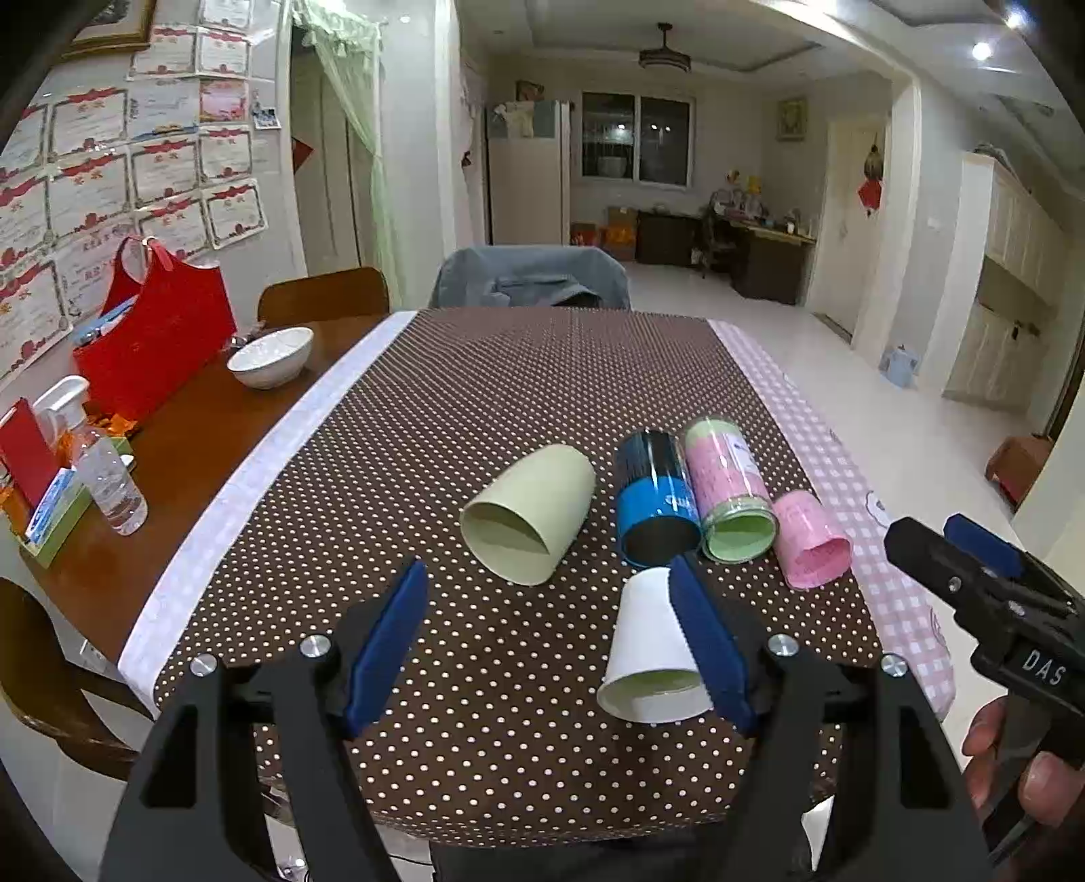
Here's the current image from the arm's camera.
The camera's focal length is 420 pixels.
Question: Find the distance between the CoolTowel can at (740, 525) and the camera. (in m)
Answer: 0.313 m.

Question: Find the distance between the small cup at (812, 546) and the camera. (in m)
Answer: 0.271 m.

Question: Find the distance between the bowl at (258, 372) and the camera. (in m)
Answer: 0.546 m.

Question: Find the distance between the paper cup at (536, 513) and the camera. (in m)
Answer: 0.280 m.

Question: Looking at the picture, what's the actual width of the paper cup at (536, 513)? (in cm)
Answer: 7.2 cm or so.

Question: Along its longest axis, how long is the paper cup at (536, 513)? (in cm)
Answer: around 11.8 cm

